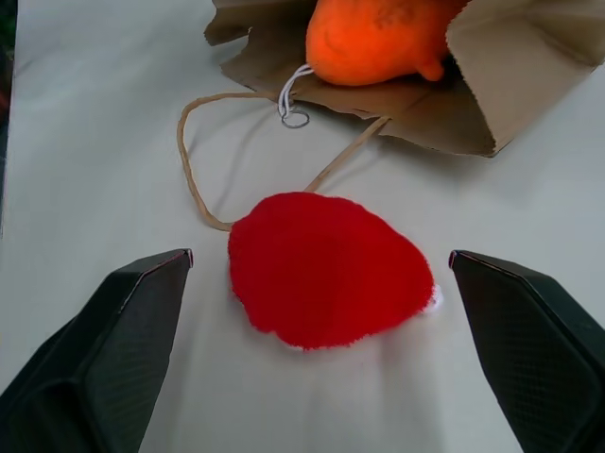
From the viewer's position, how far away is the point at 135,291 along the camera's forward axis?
0.069 m

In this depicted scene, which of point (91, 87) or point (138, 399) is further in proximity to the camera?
point (91, 87)

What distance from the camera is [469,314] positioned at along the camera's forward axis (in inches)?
3.69

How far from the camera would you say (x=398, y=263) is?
0.132m

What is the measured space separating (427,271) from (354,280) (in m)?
0.029

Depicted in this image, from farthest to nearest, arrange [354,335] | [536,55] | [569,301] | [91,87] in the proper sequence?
[91,87], [536,55], [354,335], [569,301]

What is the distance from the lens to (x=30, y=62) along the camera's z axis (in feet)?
1.040

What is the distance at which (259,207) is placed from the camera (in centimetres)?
16.0

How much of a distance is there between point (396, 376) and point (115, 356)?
0.100 metres

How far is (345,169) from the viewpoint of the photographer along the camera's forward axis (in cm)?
19.4

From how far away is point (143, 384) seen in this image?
7.0cm

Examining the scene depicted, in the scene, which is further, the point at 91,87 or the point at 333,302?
the point at 91,87

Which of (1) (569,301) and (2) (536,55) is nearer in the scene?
(1) (569,301)

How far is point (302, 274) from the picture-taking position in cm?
13.1

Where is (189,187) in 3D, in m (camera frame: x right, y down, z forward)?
(-0.054, -0.019, 0.186)

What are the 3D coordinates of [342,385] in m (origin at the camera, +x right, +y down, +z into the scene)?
(0.016, 0.056, 0.131)

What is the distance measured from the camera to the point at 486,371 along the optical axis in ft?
0.277

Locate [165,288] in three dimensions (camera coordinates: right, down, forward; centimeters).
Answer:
(-3.0, 1.4, 8.4)

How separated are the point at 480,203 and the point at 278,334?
0.366 feet

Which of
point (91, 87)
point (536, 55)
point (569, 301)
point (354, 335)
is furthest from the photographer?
point (91, 87)

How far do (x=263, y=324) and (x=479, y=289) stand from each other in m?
0.070

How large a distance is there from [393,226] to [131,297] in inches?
4.95

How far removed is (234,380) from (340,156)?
4.65 inches
